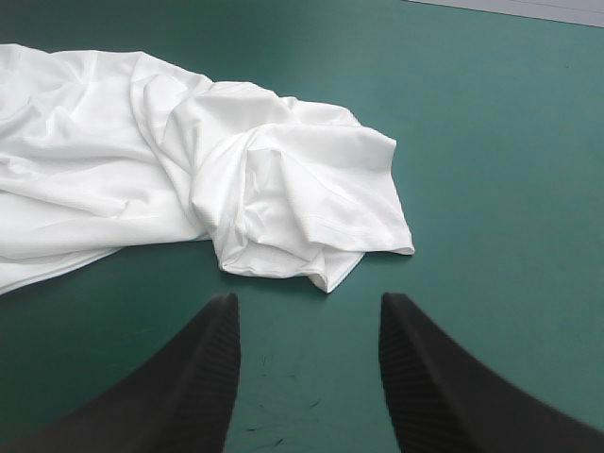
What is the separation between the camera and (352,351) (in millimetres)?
339

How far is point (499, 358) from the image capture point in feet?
1.12

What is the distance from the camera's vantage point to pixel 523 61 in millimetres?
569

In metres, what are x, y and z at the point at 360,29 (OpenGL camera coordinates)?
(0.076, 0.224, -0.599)

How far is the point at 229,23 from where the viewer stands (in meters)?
0.60

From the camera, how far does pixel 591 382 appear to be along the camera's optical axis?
1.090 ft

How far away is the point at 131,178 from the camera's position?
422mm

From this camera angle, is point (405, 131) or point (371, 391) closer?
point (371, 391)

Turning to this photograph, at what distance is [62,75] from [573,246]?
51.8cm

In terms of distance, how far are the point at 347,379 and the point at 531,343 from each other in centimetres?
14.1

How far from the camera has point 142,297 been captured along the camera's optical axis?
1.175 feet

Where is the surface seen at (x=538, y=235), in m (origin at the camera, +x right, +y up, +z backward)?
(0.207, -0.027, -0.409)

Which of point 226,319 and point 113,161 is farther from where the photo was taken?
point 113,161

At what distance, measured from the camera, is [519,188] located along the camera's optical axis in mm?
443

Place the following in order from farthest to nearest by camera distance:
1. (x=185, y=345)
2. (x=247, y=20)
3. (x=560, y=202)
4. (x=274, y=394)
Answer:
(x=247, y=20) → (x=560, y=202) → (x=274, y=394) → (x=185, y=345)

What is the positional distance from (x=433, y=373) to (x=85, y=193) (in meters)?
0.39

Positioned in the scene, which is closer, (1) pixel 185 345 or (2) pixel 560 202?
(1) pixel 185 345

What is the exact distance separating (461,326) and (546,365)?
0.204 feet

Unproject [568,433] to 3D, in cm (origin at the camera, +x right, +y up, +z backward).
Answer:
(3.5, -3.0, -6.2)

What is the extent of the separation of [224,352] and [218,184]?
279 millimetres

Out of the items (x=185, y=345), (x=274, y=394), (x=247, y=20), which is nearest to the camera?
(x=185, y=345)

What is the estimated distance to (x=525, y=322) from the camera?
359 mm

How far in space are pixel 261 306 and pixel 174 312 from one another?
6.6cm
